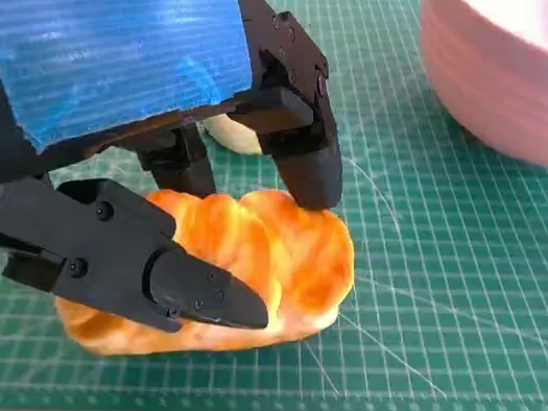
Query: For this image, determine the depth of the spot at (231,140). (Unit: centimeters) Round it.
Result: approx. 25 cm
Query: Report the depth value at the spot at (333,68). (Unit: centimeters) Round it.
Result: approx. 32 cm
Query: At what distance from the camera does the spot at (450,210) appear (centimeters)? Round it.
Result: approx. 24 cm
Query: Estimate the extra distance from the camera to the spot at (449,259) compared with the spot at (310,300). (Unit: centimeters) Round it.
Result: approx. 7 cm
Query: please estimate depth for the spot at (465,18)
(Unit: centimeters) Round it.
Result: approx. 20 cm
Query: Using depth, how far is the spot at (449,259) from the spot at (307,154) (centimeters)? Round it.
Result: approx. 13 cm
